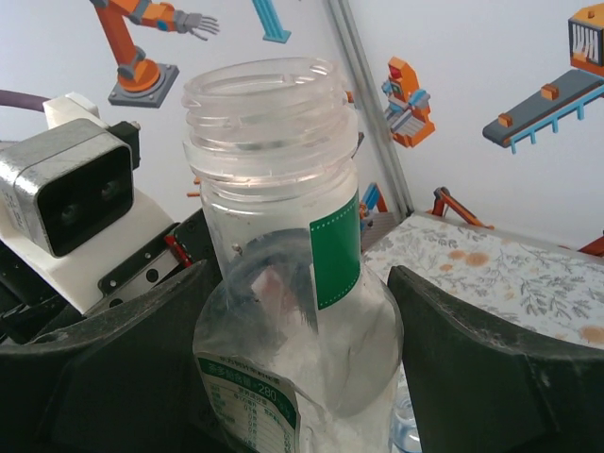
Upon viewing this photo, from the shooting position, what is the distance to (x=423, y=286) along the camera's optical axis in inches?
4.60

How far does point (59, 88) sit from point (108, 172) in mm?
545

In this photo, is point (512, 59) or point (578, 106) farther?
point (512, 59)

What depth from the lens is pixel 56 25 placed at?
0.541 metres

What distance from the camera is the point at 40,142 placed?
13.4 cm

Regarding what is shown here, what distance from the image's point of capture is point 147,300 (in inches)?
4.01

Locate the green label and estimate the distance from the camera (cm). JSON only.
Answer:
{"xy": [335, 256], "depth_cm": 10.1}

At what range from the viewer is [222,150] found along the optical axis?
90 millimetres

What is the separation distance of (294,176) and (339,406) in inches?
2.60

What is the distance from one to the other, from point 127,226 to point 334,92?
4.69 inches

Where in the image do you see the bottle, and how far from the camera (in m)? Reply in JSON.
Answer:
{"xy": [269, 189], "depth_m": 0.091}

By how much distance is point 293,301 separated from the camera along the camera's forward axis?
101 millimetres

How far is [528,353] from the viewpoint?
0.201ft

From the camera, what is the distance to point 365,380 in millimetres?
107

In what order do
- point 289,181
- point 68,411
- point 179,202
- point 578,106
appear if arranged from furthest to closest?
point 179,202, point 578,106, point 289,181, point 68,411

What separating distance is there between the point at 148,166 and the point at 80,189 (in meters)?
0.549

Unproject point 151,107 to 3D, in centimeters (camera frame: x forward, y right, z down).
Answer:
(62.8, -25.9, -20.1)

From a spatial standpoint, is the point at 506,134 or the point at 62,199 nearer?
the point at 62,199

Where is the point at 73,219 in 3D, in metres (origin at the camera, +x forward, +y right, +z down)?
(0.143, -0.089, -0.002)
